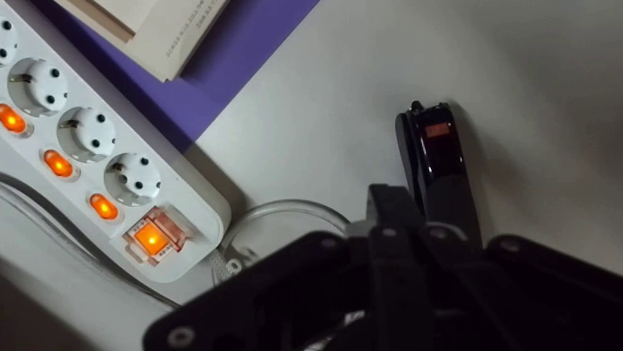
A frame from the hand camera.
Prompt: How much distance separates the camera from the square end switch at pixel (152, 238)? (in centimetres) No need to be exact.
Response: ~32 centimetres

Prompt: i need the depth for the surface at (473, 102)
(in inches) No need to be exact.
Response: ~13 inches

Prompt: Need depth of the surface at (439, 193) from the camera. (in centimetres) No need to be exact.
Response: ~30 centimetres

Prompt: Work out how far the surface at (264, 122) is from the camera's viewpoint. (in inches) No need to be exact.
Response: ~13 inches

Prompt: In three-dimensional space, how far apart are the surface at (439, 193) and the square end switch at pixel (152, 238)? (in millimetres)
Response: ~205 millimetres

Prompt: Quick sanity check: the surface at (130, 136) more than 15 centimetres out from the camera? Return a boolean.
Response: True

